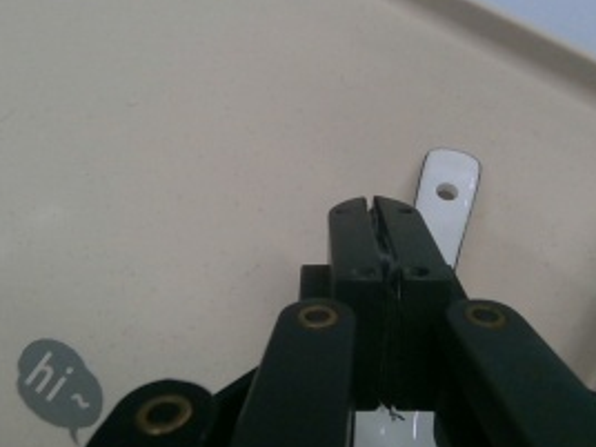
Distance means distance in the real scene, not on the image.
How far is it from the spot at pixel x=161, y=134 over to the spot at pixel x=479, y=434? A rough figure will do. 147 millimeters or so.
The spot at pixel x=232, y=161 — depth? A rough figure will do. 166 millimeters, roughly.
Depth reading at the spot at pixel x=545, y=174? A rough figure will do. 148 millimeters from the camera.
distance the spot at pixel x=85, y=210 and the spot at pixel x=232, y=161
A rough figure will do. Somewhere around 52 millimeters.
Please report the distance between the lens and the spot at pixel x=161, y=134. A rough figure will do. About 175 millimeters from the camera.
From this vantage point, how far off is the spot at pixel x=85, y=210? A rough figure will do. It's roughly 167 millimeters from the lens.
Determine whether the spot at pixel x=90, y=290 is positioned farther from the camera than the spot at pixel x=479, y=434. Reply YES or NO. YES
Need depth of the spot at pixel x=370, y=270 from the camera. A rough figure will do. Around 78 millimeters.
